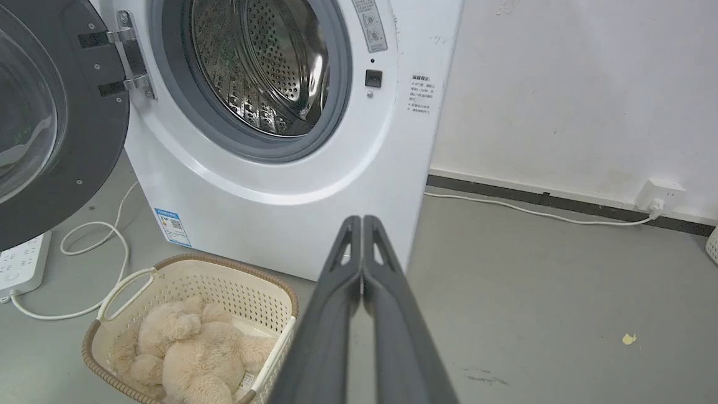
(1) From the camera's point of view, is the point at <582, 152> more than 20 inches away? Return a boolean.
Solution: True
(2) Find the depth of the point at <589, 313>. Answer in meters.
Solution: 0.681 meters, roughly.
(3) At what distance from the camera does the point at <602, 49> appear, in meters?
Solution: About 0.731 meters from the camera.
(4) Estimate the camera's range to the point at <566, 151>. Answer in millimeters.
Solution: The camera is 888 millimeters from the point at <566, 151>.
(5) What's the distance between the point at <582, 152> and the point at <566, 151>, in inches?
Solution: Roughly 1.7 inches.
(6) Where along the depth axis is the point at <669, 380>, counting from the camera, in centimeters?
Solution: It's 55.7 centimeters away.
